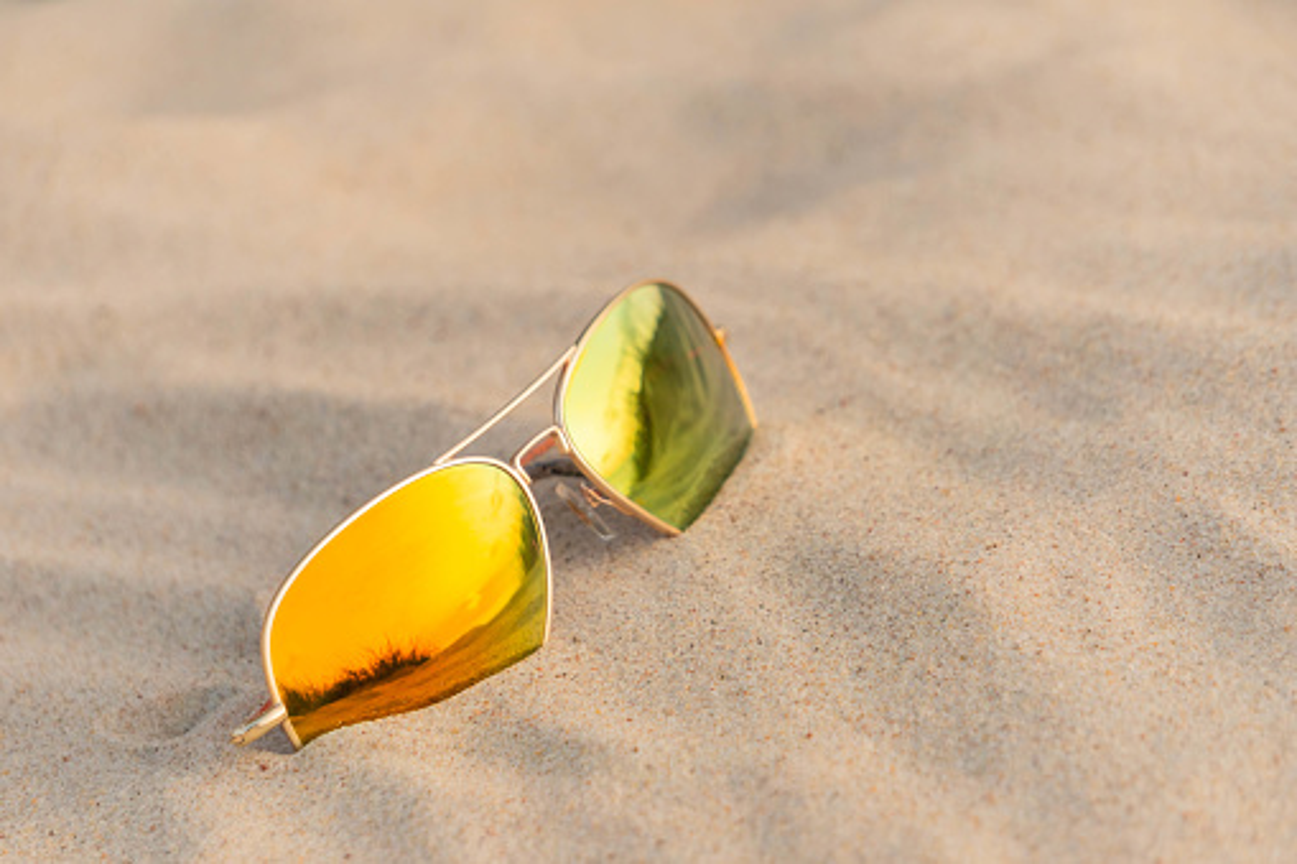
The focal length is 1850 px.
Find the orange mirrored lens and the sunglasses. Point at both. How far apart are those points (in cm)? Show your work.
Orange mirrored lens: at (411, 600), depth: about 37.8 cm
Sunglasses: at (487, 523), depth: about 39.3 cm
Difference in the image plane: about 2.1 cm
Depth difference = 39.3 - 37.8 = 1.5 cm
Straight-line distance = sqrt(difference in the image plane^2 + depth difference^2) = sqrt(2.1^2 + 1.5^2) = 2.6 cm
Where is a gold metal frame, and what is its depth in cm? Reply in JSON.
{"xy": [513, 470], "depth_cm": 40.1}
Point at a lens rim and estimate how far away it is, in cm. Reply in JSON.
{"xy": [355, 516], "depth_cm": 37.2}
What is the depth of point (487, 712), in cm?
36.8
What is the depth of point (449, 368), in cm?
48.8
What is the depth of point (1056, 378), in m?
0.443
